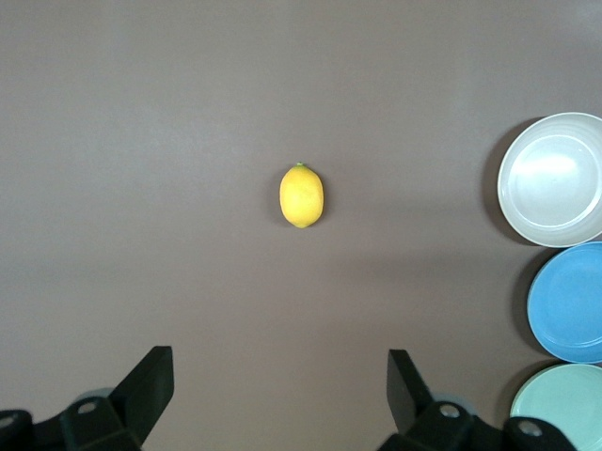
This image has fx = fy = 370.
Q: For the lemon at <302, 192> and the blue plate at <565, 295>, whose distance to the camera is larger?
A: My answer is the blue plate.
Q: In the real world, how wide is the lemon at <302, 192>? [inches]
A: roughly 2.4 in
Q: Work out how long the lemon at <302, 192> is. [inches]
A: Looks like 3.7 in.
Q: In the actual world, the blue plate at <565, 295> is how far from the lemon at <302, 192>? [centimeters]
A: approx 45.5 cm
